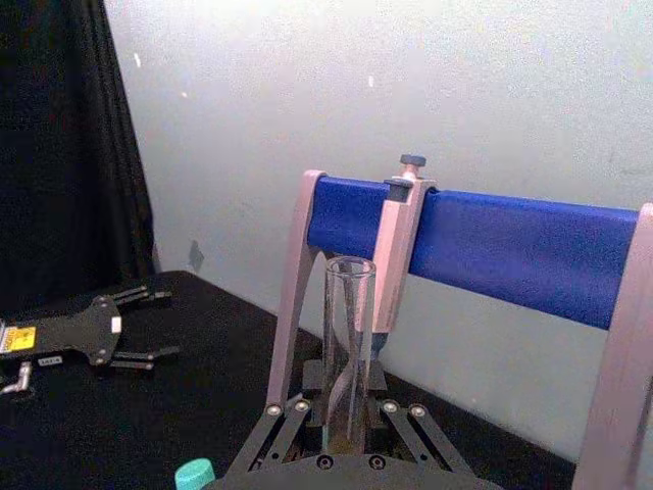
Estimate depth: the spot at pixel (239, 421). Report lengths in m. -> Roughly 0.448 metres.
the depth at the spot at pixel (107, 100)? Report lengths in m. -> Roughly 0.893 metres.
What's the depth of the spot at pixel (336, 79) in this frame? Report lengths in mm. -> Roughly 480 millimetres.
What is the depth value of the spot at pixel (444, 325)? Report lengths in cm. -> Roughly 45.5 centimetres.
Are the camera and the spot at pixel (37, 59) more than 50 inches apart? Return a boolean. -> False
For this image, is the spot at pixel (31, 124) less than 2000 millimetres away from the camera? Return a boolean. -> True
